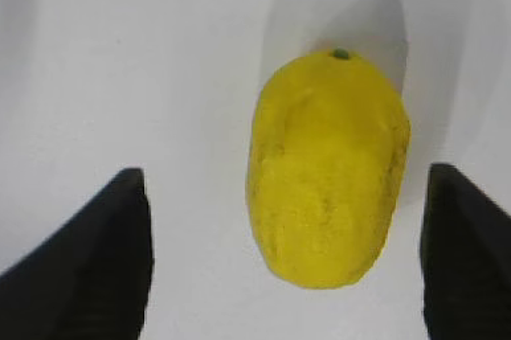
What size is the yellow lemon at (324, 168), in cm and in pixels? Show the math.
Physical size ≈ 6.4 cm
Edge pixels: (305, 286), (344, 51)
Apparent size = √((344 − 305)² + (286 − 51)²) = 238 px
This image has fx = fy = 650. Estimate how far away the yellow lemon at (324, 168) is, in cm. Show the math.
Distance from the camera = focal length × physical size / apparent size = 650 × 6.4 / 238 = 17.5 cm
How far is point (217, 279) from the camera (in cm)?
22.7
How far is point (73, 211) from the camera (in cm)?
22.8
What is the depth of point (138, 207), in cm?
10.9
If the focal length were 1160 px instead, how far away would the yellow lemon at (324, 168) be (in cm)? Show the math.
Distance from the camera = focal length × physical size / apparent size = 1160 × 6.4 / 238 = 31.2 cm
